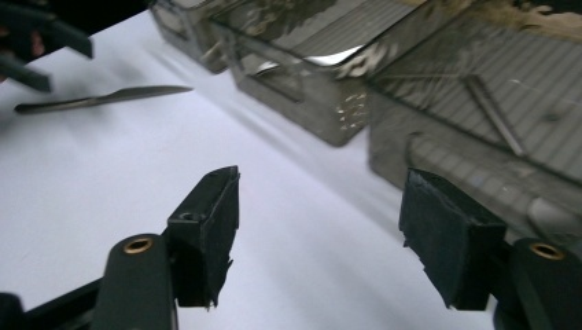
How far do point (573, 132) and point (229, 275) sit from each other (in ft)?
0.863

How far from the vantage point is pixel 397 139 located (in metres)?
0.176

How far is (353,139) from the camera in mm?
247

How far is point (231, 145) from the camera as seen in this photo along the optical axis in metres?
0.269

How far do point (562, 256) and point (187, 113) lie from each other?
12.18 inches

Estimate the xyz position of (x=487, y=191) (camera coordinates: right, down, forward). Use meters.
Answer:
(0.097, 0.013, 0.146)

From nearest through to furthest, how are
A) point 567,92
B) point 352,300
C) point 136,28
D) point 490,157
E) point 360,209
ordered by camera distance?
point 490,157
point 352,300
point 360,209
point 567,92
point 136,28

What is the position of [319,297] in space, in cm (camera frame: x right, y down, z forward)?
(1.7, 7.7, 17.4)

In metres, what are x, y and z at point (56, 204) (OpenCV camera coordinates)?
(-0.209, 0.035, 0.265)

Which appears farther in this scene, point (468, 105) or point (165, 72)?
point (165, 72)

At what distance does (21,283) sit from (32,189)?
10.3cm

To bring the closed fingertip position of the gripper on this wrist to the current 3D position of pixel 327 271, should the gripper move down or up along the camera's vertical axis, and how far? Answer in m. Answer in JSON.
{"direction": "down", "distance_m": 0.059}

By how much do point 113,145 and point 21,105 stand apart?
0.196m

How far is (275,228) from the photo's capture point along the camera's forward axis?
20.8 centimetres

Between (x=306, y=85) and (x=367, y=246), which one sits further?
(x=306, y=85)

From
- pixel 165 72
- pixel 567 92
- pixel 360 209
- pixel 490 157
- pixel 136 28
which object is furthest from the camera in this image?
pixel 136 28

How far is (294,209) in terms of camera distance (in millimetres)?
215

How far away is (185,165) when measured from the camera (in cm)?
26.4

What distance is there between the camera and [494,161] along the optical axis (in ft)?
0.435

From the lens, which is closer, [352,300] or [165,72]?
[352,300]

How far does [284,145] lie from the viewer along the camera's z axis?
0.257 m

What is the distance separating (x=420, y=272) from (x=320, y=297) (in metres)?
0.060

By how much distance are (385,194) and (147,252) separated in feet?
0.570

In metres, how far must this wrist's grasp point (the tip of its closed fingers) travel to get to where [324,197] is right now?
0.107

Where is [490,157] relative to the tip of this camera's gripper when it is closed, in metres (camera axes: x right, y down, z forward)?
(0.081, -0.010, 0.021)

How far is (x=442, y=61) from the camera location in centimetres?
22.3

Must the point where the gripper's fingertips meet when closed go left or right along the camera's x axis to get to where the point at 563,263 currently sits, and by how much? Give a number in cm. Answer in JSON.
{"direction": "right", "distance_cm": 4.6}
